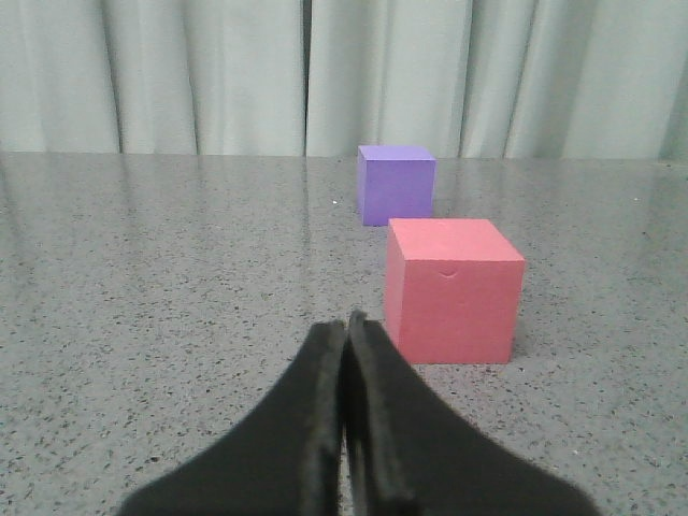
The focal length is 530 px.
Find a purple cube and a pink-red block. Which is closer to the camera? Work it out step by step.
Purple cube: at (395, 172), depth ≈ 45.4 cm
Pink-red block: at (455, 273), depth ≈ 25.8 cm
Comparison: 25.8 < 45.4
Answer: pink-red block
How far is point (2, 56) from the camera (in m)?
0.65
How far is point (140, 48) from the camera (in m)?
0.66
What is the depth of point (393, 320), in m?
0.29
